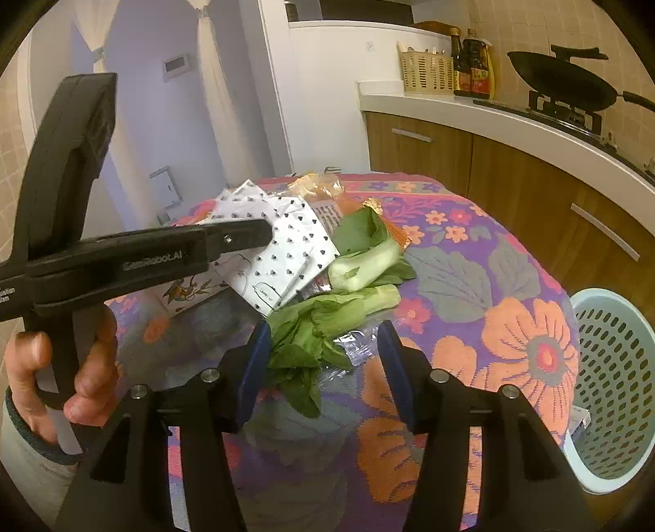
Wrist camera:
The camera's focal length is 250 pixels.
Give the 3D distance separating the bok choy at (328, 316) and the spot at pixel (173, 95). (Unit: cm) A rough figure will do. Digits only.
211
Calculate the distance from the table at (511, 328) to the spot at pixel (309, 320). (Unit: cm) A rough figure will do. Digits only.
14
Depth reading at the table at (511, 328)? (Unit: cm) A rough figure will do. Digits only.
14
In this photo, does the spot at pixel (301, 352) lie less than 7 centimeters from the point the shot was taken from? Yes or no?
no
